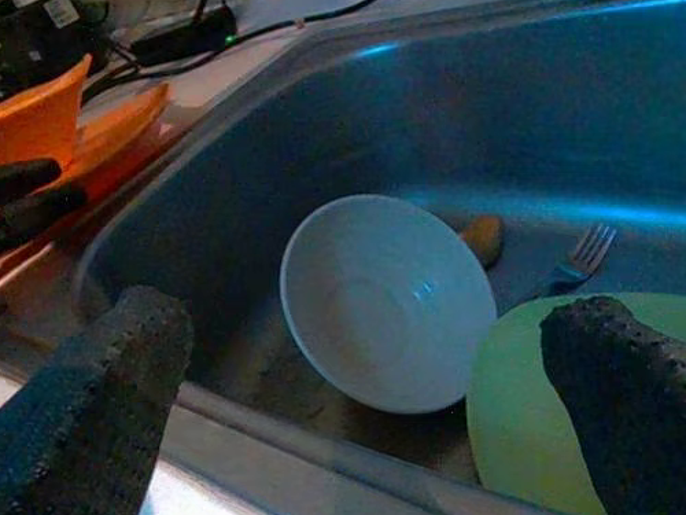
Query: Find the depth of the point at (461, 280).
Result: From the viewpoint of this photo, the point at (461, 280) is 39.6 centimetres away.
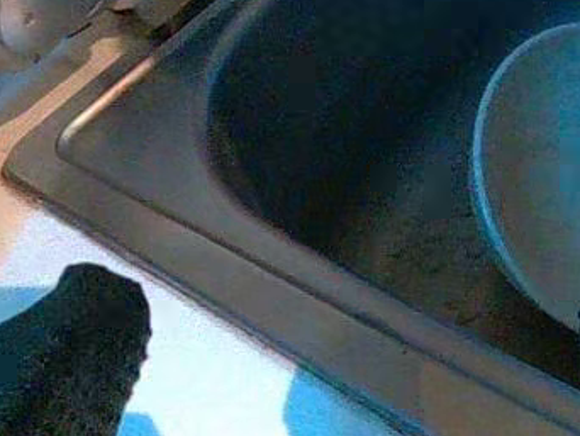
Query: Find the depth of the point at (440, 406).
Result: From the viewpoint of this photo, the point at (440, 406) is 14.9 centimetres away.
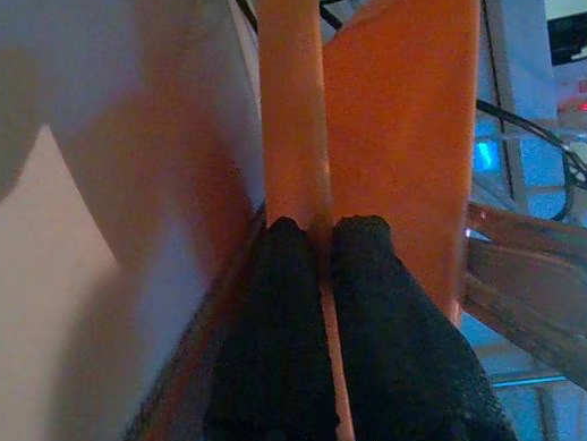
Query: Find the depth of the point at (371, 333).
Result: From the viewpoint of this photo, the point at (371, 333) is 6.5 centimetres away.
